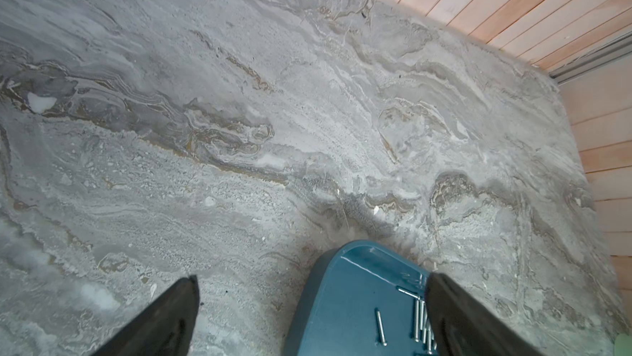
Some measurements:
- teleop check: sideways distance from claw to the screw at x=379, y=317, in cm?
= right by 8.1
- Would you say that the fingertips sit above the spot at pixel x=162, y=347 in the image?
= yes
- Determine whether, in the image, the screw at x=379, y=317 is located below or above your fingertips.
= below
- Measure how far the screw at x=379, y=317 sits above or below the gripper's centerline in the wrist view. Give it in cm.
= down by 21.7
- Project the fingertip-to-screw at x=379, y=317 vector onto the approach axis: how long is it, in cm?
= 11.1
